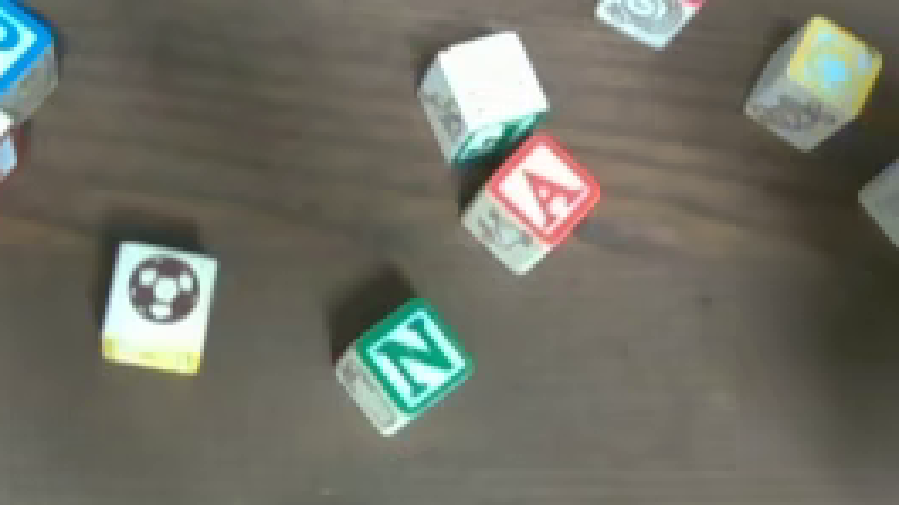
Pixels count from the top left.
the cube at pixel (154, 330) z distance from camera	33cm
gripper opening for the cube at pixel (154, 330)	3cm
